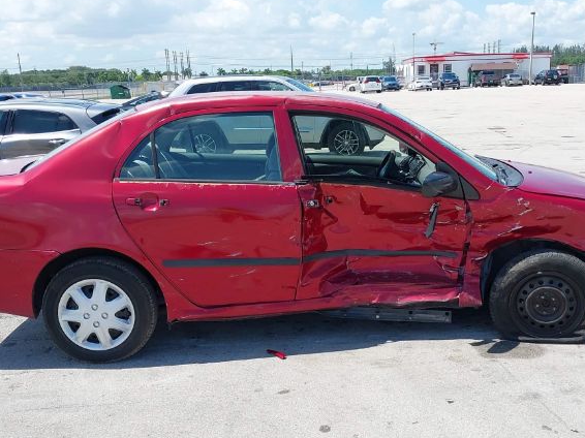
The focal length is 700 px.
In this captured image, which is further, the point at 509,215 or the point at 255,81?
the point at 255,81

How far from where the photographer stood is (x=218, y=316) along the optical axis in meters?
4.74

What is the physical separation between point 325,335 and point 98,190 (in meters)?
1.86

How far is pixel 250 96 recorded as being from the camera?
479cm

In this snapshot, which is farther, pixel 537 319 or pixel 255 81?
pixel 255 81

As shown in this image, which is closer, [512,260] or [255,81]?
[512,260]

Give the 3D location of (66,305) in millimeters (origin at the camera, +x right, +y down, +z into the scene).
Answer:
(-1469, 566, 4669)

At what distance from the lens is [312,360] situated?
465cm

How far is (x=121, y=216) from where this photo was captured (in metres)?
4.56

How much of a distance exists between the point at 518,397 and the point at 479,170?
5.10 feet

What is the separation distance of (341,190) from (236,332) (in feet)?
4.67

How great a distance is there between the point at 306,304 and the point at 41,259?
1.73 metres

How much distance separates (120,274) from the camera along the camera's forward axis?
459 centimetres

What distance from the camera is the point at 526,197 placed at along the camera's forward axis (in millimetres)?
4609

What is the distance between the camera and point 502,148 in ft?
52.5

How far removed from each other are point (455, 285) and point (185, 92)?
31.2 ft

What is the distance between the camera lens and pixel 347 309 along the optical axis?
4.85 metres

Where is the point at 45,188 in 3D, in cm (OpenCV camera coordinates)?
(-157, -19, 462)

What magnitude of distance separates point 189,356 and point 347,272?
123 centimetres

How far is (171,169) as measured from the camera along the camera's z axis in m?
4.66

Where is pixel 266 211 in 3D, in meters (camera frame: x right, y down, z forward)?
(-0.17, -0.05, 4.56)
